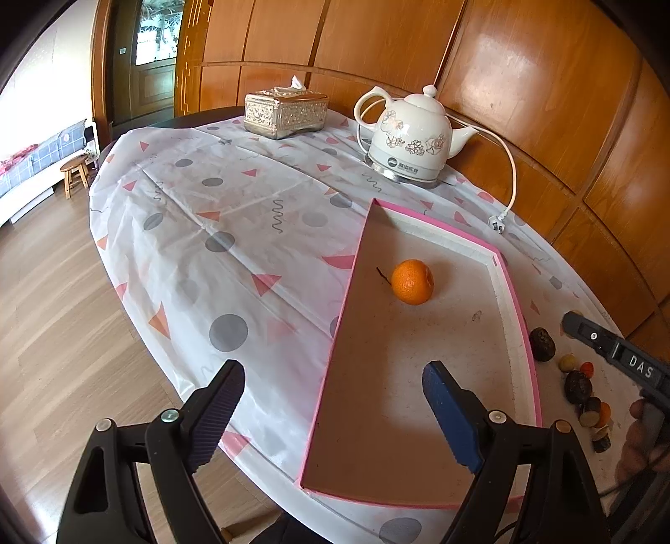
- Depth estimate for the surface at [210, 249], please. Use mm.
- Roughly 225 mm.
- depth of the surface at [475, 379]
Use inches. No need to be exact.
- Roughly 8 in.
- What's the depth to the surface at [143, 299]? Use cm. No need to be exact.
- Roughly 20 cm.
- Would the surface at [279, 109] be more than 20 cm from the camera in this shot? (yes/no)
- Yes.
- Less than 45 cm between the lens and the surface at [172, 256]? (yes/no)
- Yes.
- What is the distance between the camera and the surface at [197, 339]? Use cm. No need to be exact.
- Roughly 18 cm.
